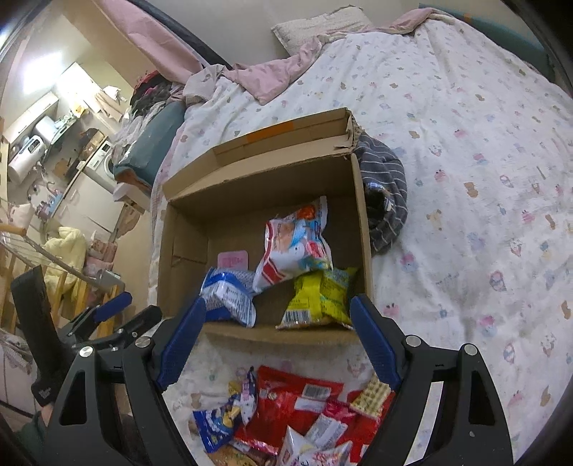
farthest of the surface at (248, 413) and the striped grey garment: striped grey garment
